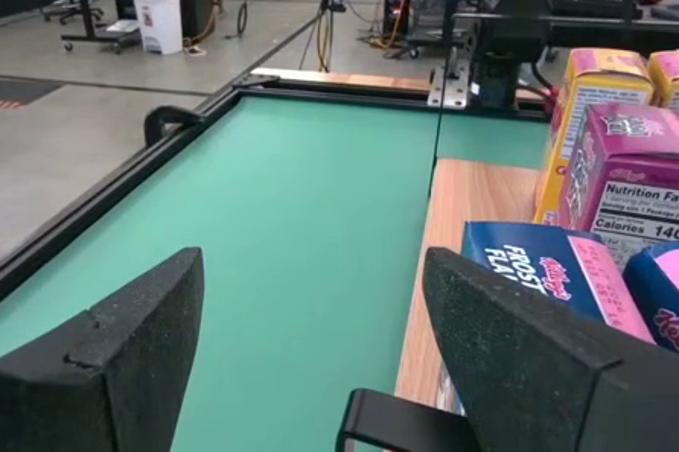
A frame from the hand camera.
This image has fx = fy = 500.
How much approach distance remains between the fingertips and the yellow box at x=606, y=76? Report lengths in millimetres. 206 mm
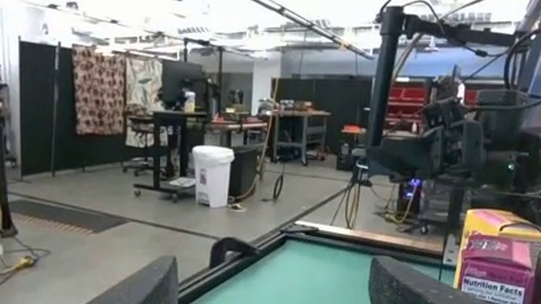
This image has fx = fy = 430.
How much approach distance remains between the fingertips and the pink box at x=495, y=268? Report lengths in millimetres. 143 mm
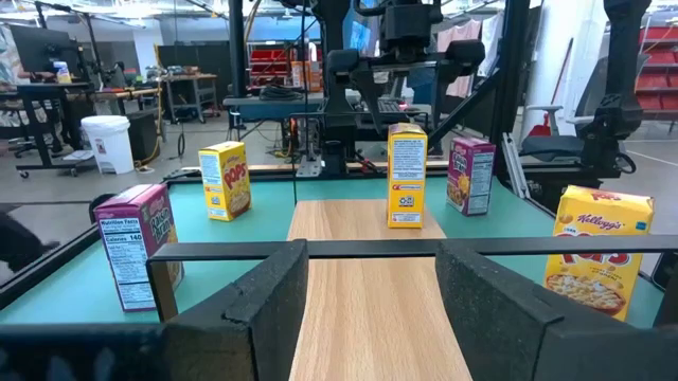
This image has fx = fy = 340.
How much approach distance remains between the fingertips and the pink box at x=135, y=218? Report lengths in millimetres. 208 mm
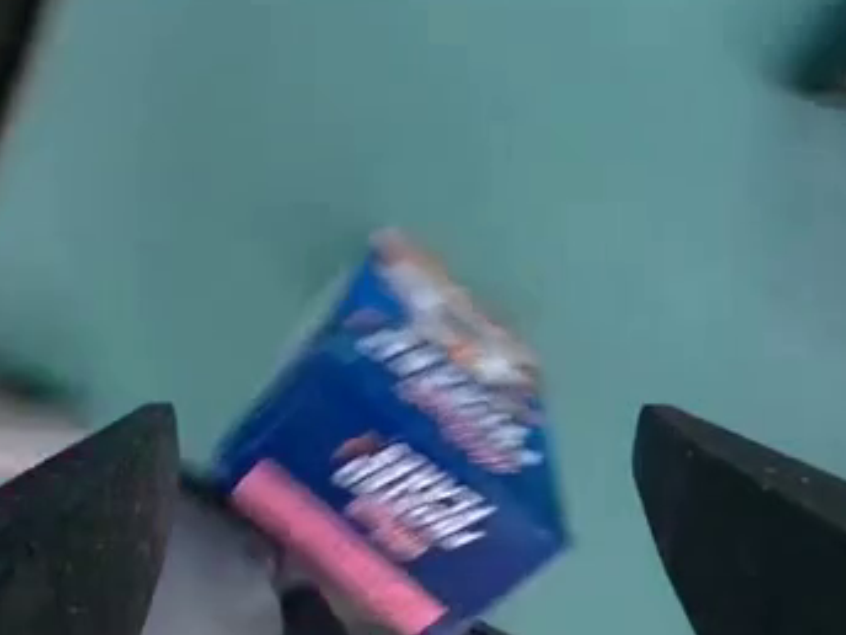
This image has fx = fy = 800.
How much approach distance remains between the fingertips and the blue cereal box at x=387, y=461? Report lengths in millimetres. 53 mm
